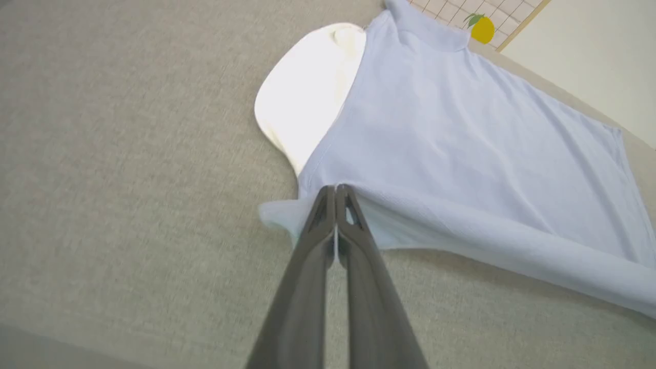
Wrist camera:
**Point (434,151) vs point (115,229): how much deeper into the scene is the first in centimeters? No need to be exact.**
9

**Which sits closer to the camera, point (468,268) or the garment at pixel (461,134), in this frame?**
point (468,268)

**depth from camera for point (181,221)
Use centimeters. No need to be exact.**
16

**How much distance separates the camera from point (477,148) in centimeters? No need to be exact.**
26

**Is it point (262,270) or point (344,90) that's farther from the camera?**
point (344,90)

